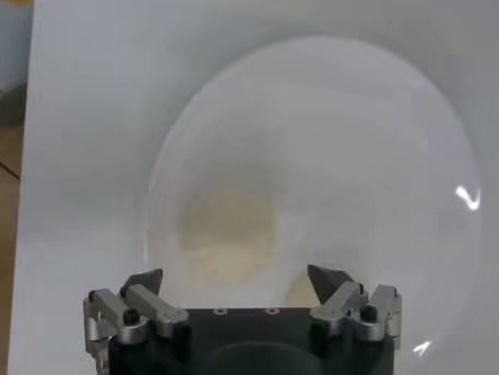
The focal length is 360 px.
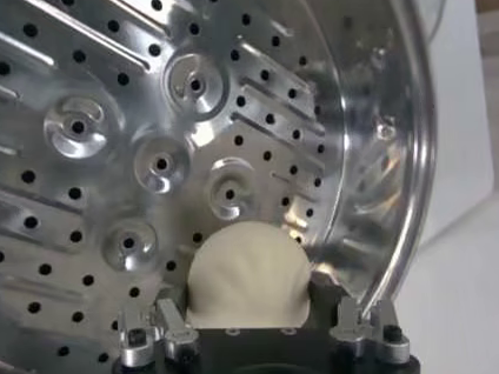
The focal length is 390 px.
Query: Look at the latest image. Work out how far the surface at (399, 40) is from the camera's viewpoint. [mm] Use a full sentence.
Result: From where the picture was taken, the surface at (399, 40) is about 223 mm away.
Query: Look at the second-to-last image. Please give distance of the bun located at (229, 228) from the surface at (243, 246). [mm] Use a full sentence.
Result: Between the bun located at (229, 228) and the surface at (243, 246), the distance is 21 mm.
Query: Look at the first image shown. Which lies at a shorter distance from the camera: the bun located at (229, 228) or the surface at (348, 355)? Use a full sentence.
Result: Between the bun located at (229, 228) and the surface at (348, 355), the one more in the foreground is the surface at (348, 355).
